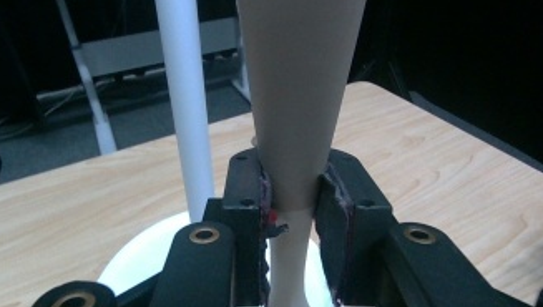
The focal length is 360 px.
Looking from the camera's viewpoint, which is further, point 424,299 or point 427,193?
point 427,193

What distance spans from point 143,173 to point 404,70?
154.3 centimetres

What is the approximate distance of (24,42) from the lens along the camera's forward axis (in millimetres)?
1671

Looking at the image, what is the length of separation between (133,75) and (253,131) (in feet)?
5.791

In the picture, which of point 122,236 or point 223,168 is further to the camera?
point 223,168

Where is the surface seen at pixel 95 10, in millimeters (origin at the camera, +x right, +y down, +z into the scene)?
(-737, -596, 1494)

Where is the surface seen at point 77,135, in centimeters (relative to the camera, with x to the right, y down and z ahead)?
(-88.9, -8.3, 161.3)

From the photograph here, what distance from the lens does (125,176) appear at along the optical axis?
444 millimetres

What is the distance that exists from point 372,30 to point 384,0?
12.6 centimetres

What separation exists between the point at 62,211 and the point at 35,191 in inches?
2.30

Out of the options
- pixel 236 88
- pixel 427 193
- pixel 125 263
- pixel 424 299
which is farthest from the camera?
pixel 236 88

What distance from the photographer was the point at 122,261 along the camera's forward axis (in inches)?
12.93

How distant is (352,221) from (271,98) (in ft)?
0.103

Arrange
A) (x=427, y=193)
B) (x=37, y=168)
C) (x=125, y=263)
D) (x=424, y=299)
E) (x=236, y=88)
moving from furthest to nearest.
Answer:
(x=236, y=88) > (x=37, y=168) > (x=427, y=193) > (x=125, y=263) > (x=424, y=299)

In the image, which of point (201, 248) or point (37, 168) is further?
point (37, 168)

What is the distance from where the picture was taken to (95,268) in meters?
0.334

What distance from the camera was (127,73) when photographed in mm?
2028

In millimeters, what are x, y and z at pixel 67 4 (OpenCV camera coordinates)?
(-821, -600, 1431)

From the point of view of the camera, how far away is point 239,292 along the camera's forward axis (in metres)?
0.080

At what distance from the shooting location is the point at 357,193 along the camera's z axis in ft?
0.271

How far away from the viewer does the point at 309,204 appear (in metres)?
0.101

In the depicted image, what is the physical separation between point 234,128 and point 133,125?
130.9 cm

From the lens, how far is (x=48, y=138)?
1.586m
